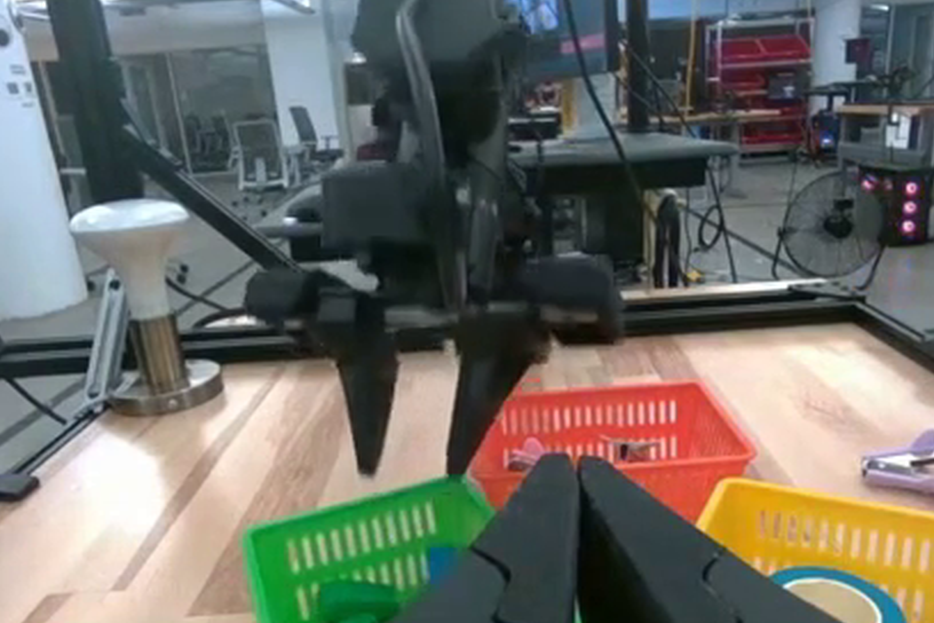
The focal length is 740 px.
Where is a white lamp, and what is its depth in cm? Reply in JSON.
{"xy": [124, 230], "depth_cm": 59.6}
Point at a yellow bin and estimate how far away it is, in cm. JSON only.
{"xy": [912, 550], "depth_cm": 32.9}
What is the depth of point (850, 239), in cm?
343.4
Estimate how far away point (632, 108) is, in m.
1.475
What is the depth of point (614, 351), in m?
0.721
